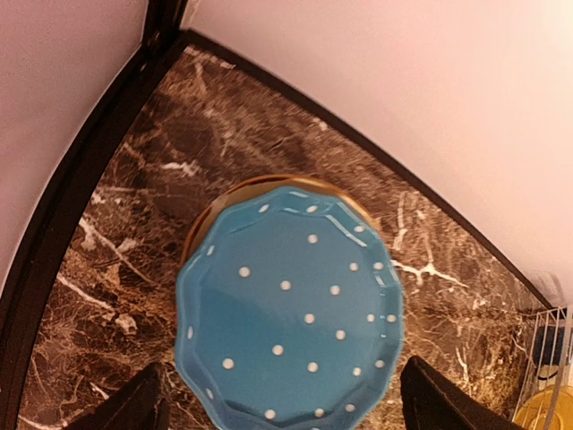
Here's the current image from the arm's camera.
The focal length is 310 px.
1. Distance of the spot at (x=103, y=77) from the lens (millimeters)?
212 millimeters
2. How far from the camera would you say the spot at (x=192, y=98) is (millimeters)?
244 millimeters
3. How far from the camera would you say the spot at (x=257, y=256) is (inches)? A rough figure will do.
8 inches
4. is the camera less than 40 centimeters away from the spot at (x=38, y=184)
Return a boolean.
True
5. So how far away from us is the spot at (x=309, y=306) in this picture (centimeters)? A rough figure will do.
22 centimeters
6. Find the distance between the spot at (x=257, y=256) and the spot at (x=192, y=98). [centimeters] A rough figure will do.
15 centimeters
